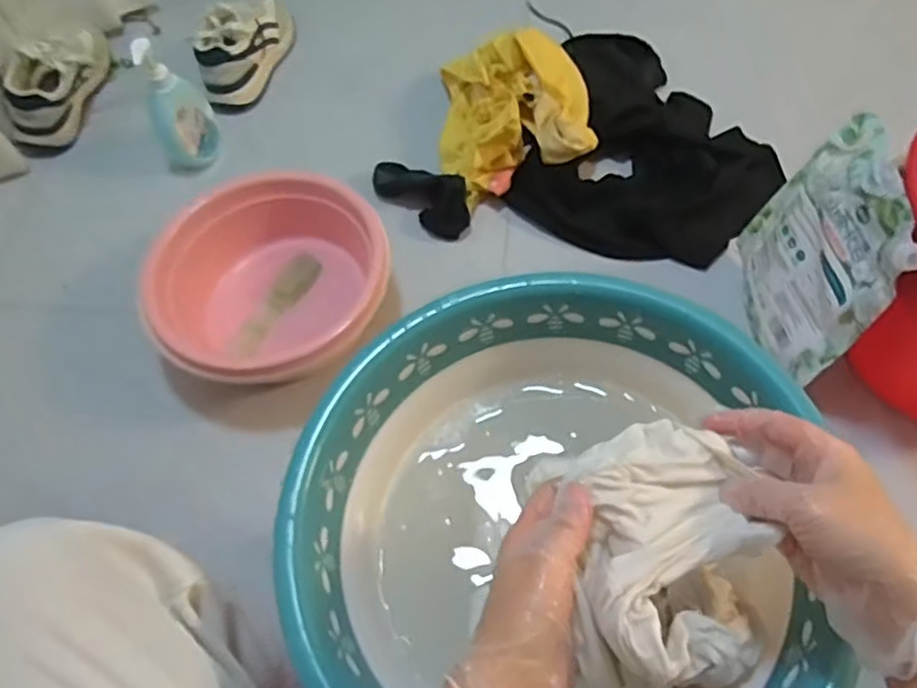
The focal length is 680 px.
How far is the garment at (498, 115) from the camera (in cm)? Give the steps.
Edges: (440, 159), (587, 86)
Actual size ≈ 25.2 cm
Apparent size = √((587 − 440)² + (159 − 86)²) = 164 px
Depth = focal length × actual size / apparent size = 680 × 25.2 / 164 = 104.5 cm
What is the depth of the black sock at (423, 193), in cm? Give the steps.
Edges: (374, 192), (469, 211)
Actual size ≈ 14.8 cm
Apparent size = √((469 − 374)² + (211 − 192)²) = 97 px
Depth = focal length × actual size / apparent size = 680 × 14.8 / 97 = 103.8 cm
